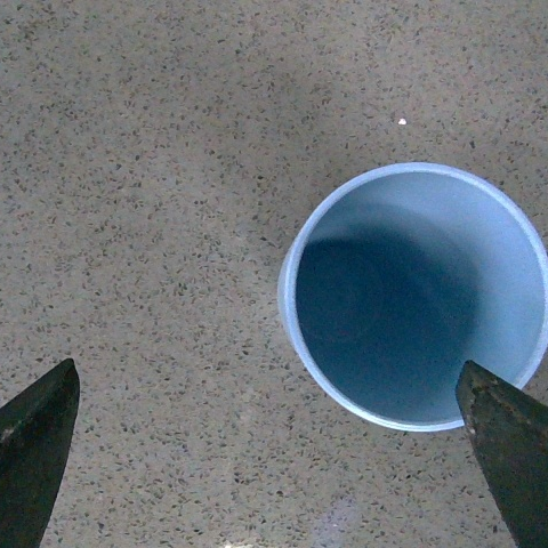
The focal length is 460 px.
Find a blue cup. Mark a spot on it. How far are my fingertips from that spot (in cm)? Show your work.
Where the fingertips would meet: at (261, 376), depth ≈ 10.2 cm
Blue cup: at (428, 305), depth ≈ 19.2 cm
Forward = object depth − fingertip depth = 19.2 − 10.2 = 9.0 cm
Right of the fingertips ≈ 7.9 cm
Down from the fingertips ≈ -1.1 cm
Straight-line distance = √(forward² + right² + down²) = √(9.0² + 7.9² + (-1.1)²) = 12.0 cm
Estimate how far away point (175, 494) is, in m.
0.227
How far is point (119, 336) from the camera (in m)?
0.231
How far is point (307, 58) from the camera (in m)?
0.243
